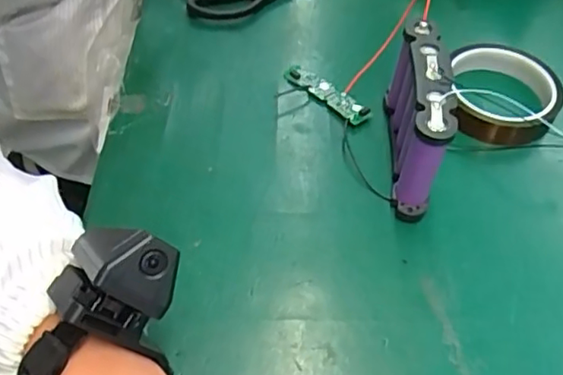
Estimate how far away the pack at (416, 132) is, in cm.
38.7
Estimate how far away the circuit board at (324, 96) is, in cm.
45.1
